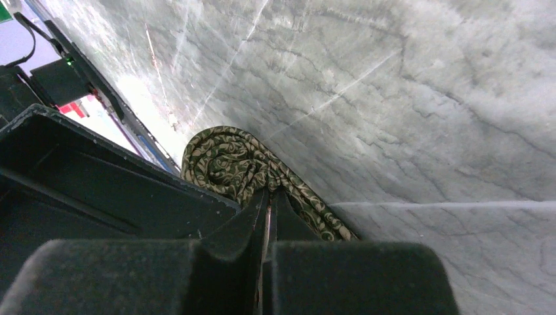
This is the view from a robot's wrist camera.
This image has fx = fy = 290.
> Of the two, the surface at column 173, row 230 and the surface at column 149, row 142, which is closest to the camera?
the surface at column 173, row 230
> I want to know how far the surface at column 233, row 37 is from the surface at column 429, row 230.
0.095 m
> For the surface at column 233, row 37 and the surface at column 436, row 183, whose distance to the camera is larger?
the surface at column 233, row 37
